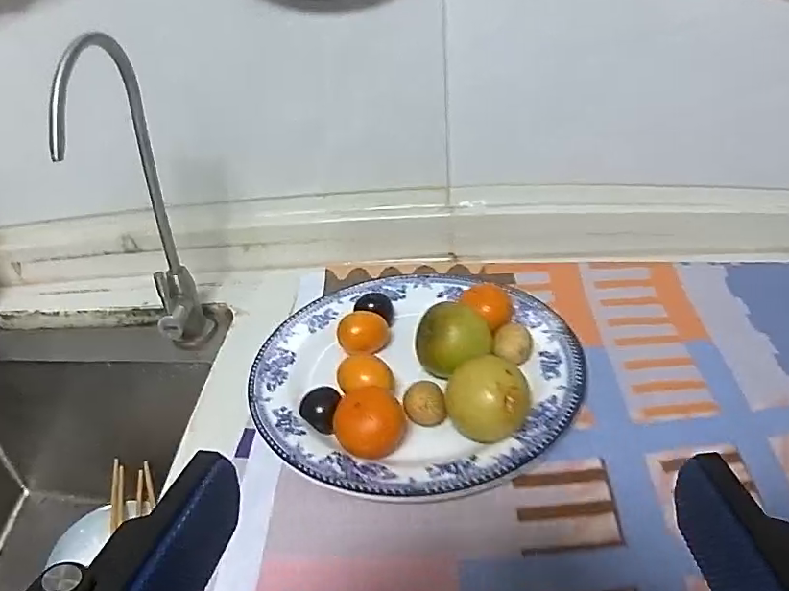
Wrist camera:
Considering only the image's vertical axis, the way the plate at [440, 460] lies from the small orange at [482, 296] is down.
In image terms, the vertical direction the pale round fruit at [488, 391] must move to reach the small orange at [482, 296] is up.
